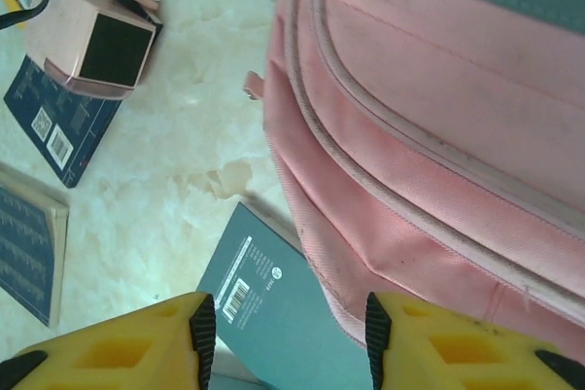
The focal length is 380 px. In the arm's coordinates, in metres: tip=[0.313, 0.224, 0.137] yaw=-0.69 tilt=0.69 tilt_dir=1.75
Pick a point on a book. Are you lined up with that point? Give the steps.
Book: pixel (21, 220)
Going straight down, the gripper lands at: (392, 245)
Offset right in the image ≈ -0.403 m
Offset up in the image ≈ -0.028 m (as if seen from straight overhead; perspective puts the point's pixel above the landing spot)
Image right, in the arm's axes = (cos(yaw), sin(yaw)) = (cos(-0.69), sin(-0.69)) = (0.771, -0.637)
Image up, in the arm's axes = (-sin(yaw), cos(yaw)) = (0.637, 0.771)
Move = offset right * image right + offset up * image up = -0.403 * (0.771, -0.637) + (-0.028) * (0.637, 0.771) = (-0.329, 0.235) m
New position = tip + move = (0.313, 0.224) + (-0.329, 0.235) = (-0.016, 0.459) m
Length of the move = sqrt((-0.329)^2 + 0.235^2) = 0.404 m
Lined up (within 0.02 m)? 0.404 >= 0.02, so no
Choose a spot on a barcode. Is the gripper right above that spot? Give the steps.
Barcode: pixel (237, 296)
Going straight down, the gripper lands at: (392, 245)
Offset right in the image ≈ -0.115 m
Offset up in the image ≈ -0.055 m
Image right, in the arm's axes = (cos(yaw), sin(yaw)) = (cos(-0.69), sin(-0.69)) = (0.771, -0.637)
Image up, in the arm's axes = (-sin(yaw), cos(yaw)) = (0.637, 0.771)
Move = offset right * image right + offset up * image up = -0.115 * (0.771, -0.637) + (-0.055) * (0.637, 0.771) = (-0.124, 0.031) m
New position = tip + move = (0.313, 0.224) + (-0.124, 0.031) = (0.189, 0.255) m
Length of the move = sqrt((-0.124)^2 + 0.031^2) = 0.128 m
Lined up (within 0.02 m)? 0.128 >= 0.02, so no
